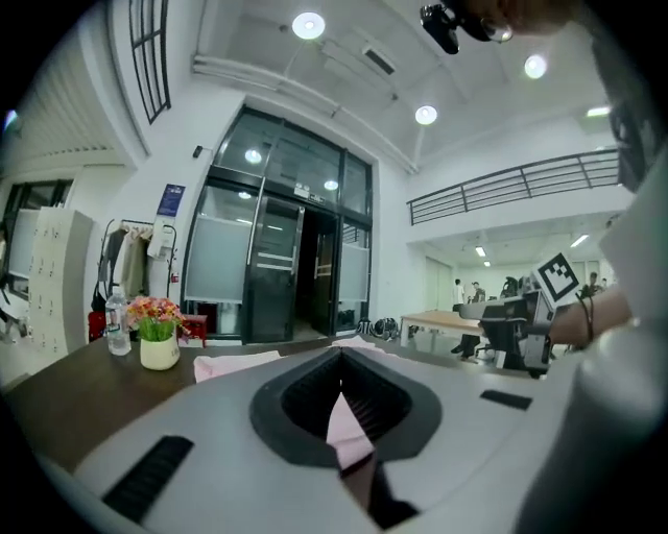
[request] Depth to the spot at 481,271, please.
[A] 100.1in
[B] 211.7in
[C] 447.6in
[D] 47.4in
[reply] B
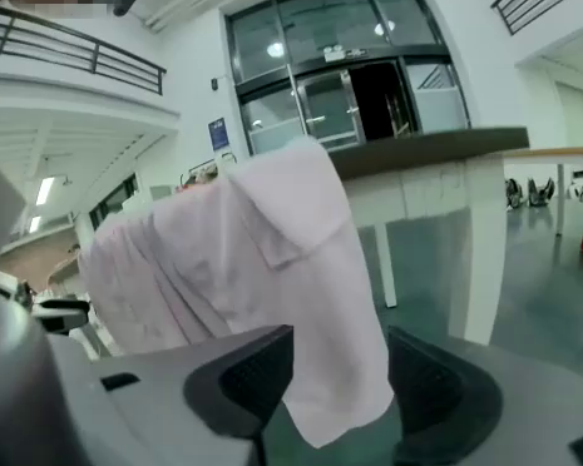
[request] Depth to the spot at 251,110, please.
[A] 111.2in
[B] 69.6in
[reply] A
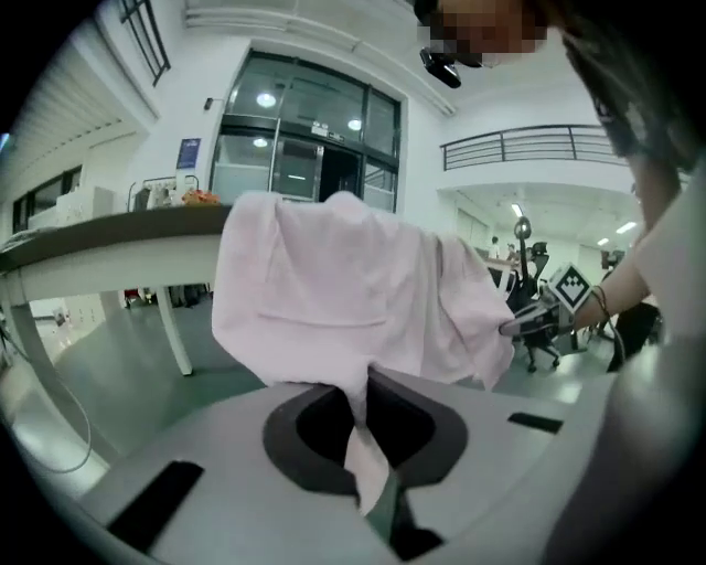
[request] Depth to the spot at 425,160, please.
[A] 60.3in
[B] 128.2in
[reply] B
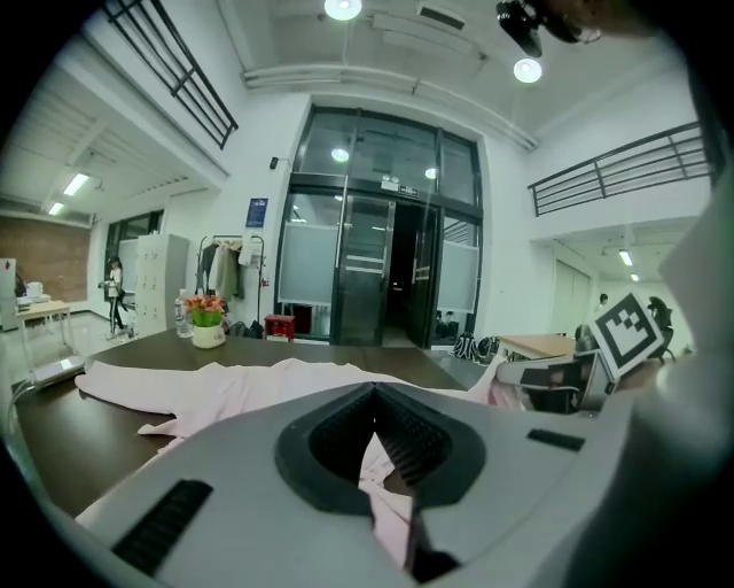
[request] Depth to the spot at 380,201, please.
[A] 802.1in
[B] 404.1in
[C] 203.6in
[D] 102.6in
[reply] D
